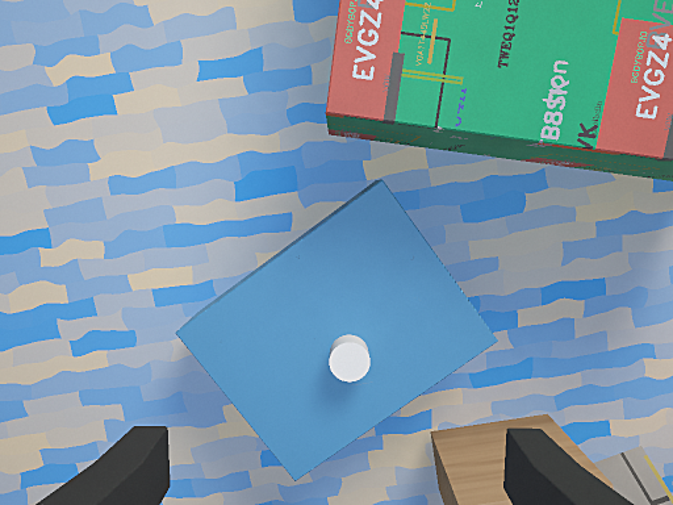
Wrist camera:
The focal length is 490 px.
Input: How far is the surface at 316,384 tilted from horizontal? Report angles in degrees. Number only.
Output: 0
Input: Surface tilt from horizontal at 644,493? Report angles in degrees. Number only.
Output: 41
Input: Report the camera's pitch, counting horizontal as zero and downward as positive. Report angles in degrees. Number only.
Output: 82
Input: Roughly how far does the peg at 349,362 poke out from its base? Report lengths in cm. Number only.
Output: 1
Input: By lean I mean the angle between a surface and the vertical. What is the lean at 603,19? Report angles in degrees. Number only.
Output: 90
